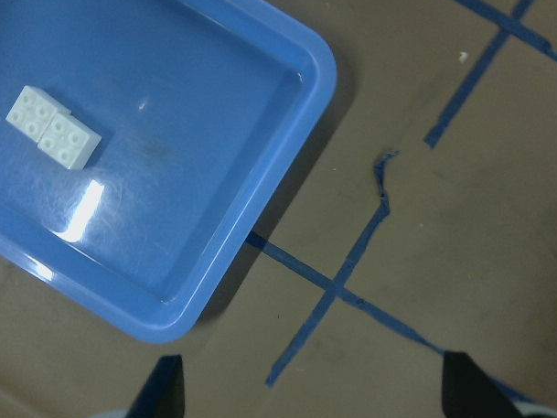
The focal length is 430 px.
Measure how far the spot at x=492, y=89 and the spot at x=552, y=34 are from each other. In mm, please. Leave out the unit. 57
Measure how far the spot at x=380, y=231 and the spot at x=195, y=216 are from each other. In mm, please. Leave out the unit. 149
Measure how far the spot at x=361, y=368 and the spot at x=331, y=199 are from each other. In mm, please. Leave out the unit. 141
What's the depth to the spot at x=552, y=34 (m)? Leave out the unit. 0.307
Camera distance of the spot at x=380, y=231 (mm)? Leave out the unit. 335
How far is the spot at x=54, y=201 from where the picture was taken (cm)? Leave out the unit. 35.7
